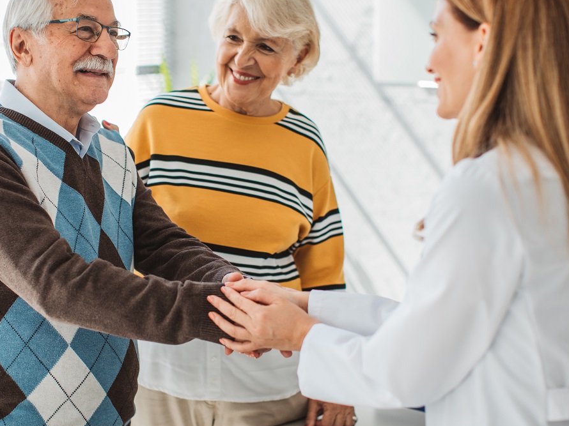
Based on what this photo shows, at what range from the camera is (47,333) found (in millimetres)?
1393

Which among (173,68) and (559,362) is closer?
(559,362)

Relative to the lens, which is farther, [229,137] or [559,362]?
[229,137]

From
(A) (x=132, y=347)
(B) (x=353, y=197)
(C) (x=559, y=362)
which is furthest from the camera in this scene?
(B) (x=353, y=197)

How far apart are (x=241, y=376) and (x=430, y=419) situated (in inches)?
34.5

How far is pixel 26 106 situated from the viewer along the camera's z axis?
1.50 m

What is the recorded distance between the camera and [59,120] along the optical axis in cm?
156

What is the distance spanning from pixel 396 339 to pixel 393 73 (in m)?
3.38

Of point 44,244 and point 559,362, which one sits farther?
point 44,244

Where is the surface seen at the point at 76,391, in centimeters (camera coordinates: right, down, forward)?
(-40, 34, 141)

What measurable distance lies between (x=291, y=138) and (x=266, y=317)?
0.81 metres

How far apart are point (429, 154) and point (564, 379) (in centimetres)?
319

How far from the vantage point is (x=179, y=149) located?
204cm

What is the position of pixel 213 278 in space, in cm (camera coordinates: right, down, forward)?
(-16, 15, 164)

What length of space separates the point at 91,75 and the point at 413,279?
87 centimetres

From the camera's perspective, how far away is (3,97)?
1.52 m

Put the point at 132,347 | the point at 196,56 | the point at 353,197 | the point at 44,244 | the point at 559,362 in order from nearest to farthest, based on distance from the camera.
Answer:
the point at 559,362, the point at 44,244, the point at 132,347, the point at 353,197, the point at 196,56

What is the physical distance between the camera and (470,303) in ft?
3.33

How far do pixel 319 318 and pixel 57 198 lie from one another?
575mm

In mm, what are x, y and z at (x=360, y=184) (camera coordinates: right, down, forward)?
(474, -174, 4516)

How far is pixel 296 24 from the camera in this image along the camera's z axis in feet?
6.92

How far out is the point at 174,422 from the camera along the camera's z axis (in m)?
1.97

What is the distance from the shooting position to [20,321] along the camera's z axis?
4.50ft
